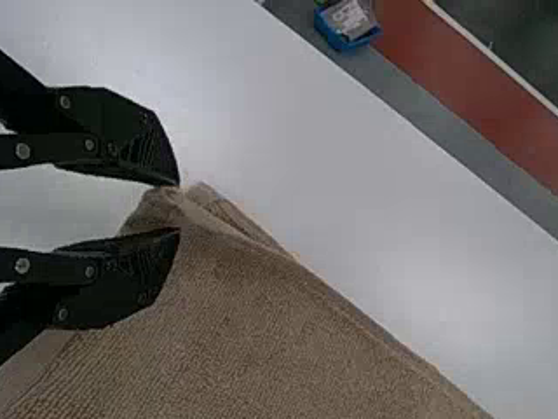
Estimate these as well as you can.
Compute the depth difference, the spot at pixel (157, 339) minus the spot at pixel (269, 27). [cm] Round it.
-14 cm
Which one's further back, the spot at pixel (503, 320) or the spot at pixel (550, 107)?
the spot at pixel (550, 107)
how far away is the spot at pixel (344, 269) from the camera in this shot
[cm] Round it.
27 cm
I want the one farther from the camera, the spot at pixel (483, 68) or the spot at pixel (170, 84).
the spot at pixel (483, 68)
